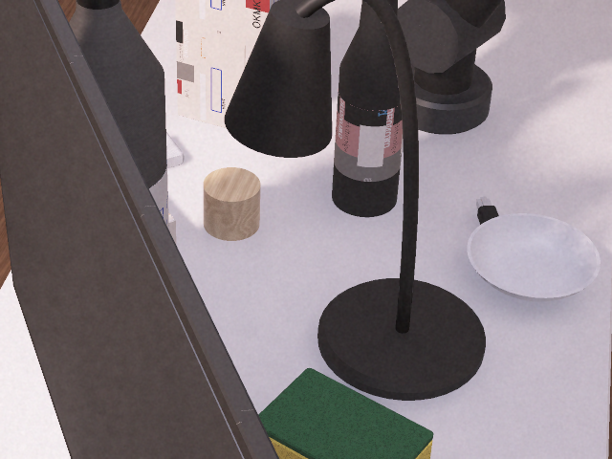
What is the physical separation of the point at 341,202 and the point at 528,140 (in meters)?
0.22

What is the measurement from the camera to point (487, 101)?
1379 millimetres

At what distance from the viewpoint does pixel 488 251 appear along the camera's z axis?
122.4cm

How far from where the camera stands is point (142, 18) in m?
3.37

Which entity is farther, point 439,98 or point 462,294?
point 439,98

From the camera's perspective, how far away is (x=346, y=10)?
155.9 cm

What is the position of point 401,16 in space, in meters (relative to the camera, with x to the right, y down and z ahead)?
(0.090, -0.201, 1.333)

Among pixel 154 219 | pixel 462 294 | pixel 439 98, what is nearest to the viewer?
pixel 154 219

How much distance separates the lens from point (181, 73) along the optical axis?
135.4cm

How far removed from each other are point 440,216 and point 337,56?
0.28 meters

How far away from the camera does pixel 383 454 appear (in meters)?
1.01

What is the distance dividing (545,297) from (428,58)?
29.4 cm

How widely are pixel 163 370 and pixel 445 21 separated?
81.1cm

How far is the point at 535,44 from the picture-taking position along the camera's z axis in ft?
4.98

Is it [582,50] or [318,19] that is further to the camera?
[582,50]

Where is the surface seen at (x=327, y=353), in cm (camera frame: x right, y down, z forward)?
(1.7, 9.7, 111.0)

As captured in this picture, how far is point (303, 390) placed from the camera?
3.460 ft

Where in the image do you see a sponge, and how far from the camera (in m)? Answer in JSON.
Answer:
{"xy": [338, 424], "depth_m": 1.029}
